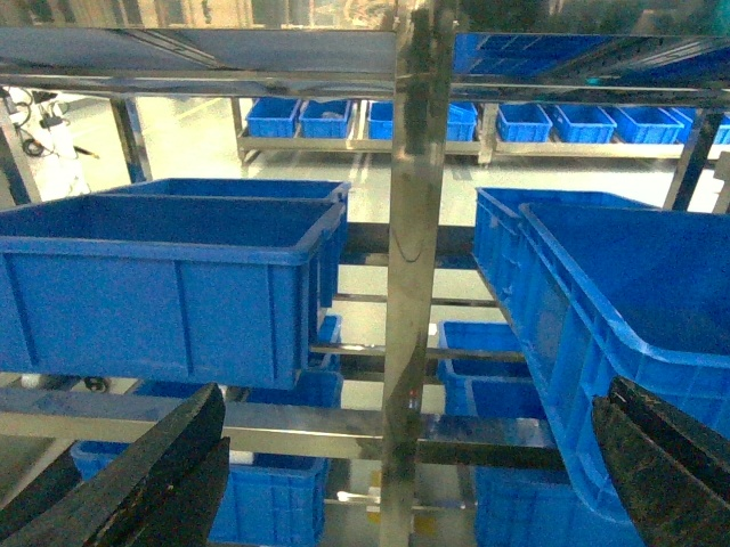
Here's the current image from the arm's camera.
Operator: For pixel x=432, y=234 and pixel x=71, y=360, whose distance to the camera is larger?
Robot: pixel x=71, y=360
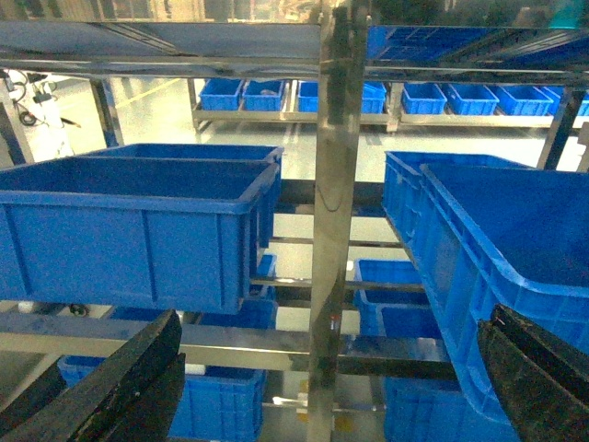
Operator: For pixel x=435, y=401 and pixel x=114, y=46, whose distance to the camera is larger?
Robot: pixel x=435, y=401
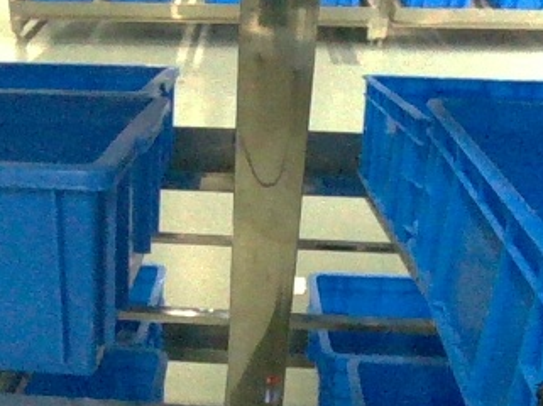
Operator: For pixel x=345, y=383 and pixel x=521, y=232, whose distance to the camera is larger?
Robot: pixel x=345, y=383
